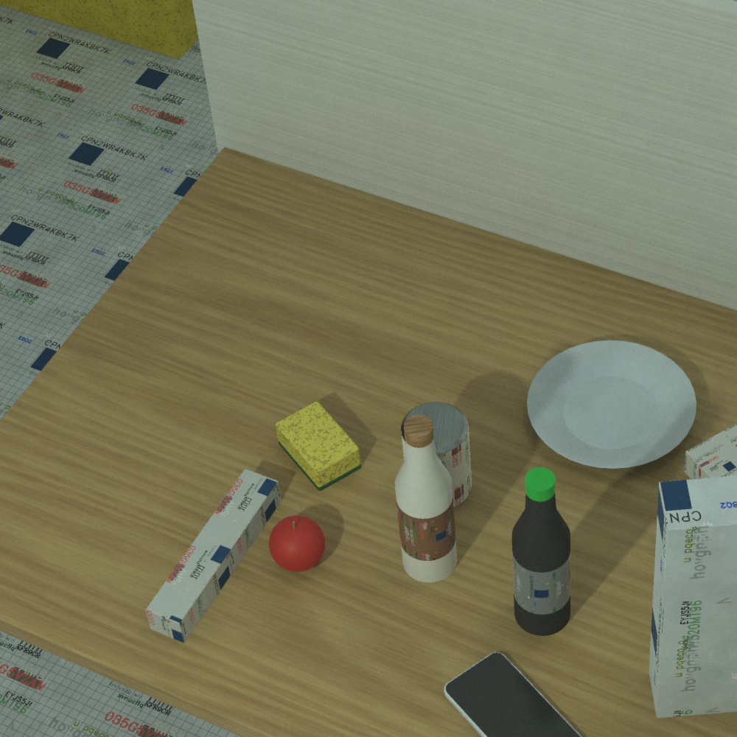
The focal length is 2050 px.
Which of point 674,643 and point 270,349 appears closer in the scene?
point 674,643

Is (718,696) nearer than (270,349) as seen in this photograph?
Yes

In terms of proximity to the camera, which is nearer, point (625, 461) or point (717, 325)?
point (625, 461)

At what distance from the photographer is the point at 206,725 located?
9.786 ft

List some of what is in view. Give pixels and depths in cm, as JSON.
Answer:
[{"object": "box", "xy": [214, 556], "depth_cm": 222.9}, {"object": "plate", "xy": [612, 404], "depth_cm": 237.4}]

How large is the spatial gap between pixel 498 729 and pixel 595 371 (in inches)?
19.61

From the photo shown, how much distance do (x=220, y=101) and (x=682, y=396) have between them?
2.413ft

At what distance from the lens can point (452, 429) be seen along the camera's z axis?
7.314ft

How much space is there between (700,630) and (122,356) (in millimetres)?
843

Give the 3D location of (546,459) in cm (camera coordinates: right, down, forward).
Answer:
(20.3, 10.4, 233.3)

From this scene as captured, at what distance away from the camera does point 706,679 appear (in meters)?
2.05

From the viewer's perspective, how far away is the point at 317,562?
223.5 cm

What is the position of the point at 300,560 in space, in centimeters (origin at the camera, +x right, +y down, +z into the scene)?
(-7.4, 20.8, 221.7)

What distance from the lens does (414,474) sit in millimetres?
2112

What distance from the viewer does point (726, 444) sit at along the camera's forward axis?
7.477 feet

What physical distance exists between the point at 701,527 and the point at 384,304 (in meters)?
0.75

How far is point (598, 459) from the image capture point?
230.8 cm

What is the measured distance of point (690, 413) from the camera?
2.34 m
